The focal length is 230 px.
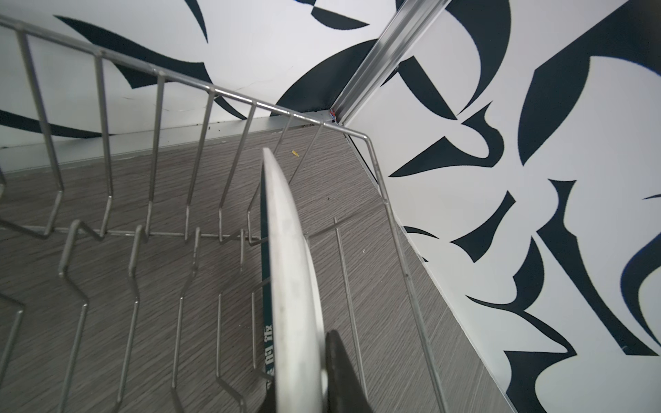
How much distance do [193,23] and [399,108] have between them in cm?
30.3

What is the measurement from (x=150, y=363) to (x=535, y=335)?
0.48m

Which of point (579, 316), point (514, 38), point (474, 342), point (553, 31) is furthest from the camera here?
point (474, 342)

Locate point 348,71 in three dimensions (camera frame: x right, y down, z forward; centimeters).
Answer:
(5.2, -20.5, 36.7)

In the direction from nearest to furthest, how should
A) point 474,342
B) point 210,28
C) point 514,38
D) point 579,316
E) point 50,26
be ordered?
point 50,26, point 210,28, point 514,38, point 579,316, point 474,342

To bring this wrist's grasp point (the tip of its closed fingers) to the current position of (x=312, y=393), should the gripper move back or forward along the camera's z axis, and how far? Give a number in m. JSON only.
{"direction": "back", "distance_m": 0.037}

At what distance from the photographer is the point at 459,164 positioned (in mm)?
342

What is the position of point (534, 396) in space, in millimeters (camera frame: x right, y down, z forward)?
(351, 280, 369)

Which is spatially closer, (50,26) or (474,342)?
(50,26)

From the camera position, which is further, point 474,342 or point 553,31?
point 474,342

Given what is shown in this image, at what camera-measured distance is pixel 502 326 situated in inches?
14.54

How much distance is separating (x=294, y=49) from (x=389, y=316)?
32.0 centimetres

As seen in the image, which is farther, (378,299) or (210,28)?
(378,299)

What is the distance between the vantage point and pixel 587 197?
262mm

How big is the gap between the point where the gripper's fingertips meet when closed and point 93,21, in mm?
233

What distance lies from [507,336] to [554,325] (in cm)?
6.7

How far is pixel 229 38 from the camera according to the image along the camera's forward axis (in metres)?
0.22

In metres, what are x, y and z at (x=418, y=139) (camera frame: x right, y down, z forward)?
(0.166, -0.106, 0.373)

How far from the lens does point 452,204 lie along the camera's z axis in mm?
366

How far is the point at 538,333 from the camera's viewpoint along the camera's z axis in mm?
336

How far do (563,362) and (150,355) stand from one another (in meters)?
0.51

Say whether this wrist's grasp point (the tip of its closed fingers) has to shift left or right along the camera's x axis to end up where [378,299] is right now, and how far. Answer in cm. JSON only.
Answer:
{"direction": "right", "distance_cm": 7.9}

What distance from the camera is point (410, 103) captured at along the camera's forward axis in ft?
1.20

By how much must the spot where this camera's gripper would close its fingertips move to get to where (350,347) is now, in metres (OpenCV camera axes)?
(0.038, 0.085, 0.147)

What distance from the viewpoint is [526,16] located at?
9.96 inches

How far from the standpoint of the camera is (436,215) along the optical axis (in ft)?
1.28

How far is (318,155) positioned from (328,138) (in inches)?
1.74
